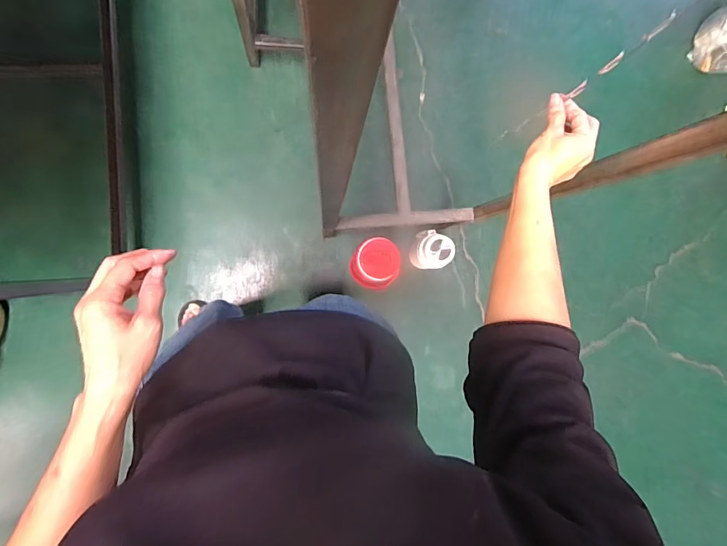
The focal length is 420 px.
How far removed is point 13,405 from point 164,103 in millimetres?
964

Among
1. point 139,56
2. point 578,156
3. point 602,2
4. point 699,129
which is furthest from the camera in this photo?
point 602,2

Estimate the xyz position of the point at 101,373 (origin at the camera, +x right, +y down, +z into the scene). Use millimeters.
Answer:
(-209, 78, 351)

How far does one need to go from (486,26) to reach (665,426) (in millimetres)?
1533

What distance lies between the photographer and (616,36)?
1387mm

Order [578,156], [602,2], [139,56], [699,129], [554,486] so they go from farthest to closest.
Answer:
[602,2] > [139,56] > [578,156] > [699,129] > [554,486]

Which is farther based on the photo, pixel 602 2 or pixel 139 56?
pixel 602 2

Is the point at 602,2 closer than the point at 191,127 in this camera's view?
No

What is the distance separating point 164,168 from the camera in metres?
1.26

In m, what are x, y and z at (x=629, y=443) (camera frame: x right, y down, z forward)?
(0.958, 0.606, 1.523)

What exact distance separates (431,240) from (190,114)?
2.669 feet

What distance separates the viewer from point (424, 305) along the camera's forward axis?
1325 mm

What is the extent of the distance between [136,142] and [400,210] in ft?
2.73

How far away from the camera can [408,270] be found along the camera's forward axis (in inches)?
51.52

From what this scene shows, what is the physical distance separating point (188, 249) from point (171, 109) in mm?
424

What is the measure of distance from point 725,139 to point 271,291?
3.688 feet

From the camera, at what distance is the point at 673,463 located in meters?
1.53

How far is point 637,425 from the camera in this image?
1.52 m

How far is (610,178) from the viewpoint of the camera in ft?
1.69

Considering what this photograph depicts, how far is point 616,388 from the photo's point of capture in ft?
4.81

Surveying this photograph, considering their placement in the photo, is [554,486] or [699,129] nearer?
[554,486]

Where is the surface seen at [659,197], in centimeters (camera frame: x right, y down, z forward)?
(101.8, -26.4, 139.4)

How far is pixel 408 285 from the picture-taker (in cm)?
131.5
